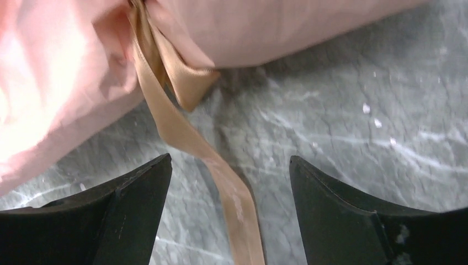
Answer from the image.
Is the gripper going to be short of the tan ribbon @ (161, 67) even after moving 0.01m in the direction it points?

Yes.

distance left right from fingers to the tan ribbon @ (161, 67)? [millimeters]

Approximately 34mm left.

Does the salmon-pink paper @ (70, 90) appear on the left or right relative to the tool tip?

Left, as far as I can tell.

